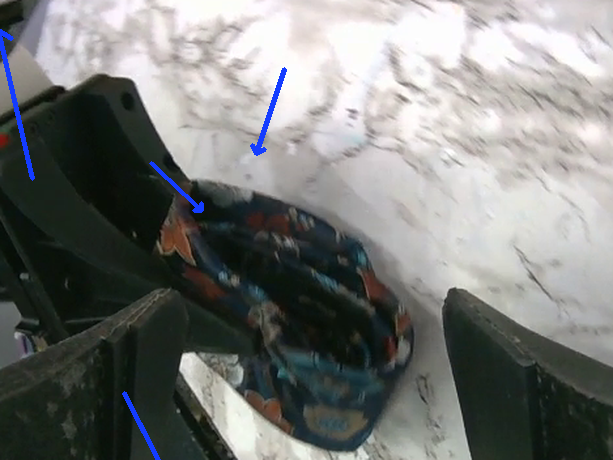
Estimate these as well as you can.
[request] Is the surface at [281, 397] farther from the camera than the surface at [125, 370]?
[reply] Yes.
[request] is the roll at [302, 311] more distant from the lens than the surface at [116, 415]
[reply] Yes.
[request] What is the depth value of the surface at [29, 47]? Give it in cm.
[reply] Roughly 65.8 cm.
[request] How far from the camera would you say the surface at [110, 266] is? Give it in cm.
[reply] Roughly 19.7 cm.
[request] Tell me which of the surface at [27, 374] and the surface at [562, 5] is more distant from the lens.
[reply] The surface at [562, 5].
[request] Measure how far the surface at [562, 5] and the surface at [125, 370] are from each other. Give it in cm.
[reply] Roughly 19.6 cm.
